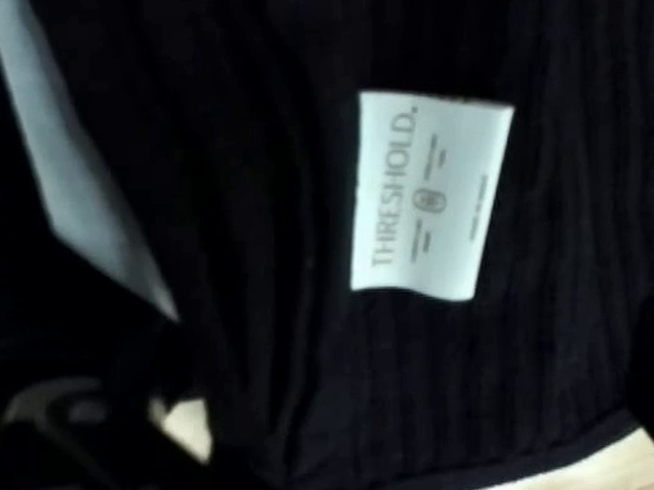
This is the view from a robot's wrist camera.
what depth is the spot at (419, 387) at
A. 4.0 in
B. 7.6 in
B
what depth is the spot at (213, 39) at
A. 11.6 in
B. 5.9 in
B
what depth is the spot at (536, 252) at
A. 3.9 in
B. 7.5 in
B
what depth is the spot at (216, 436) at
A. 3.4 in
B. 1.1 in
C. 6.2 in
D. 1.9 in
C
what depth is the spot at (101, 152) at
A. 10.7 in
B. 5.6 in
B
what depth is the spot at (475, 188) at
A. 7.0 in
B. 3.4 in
A
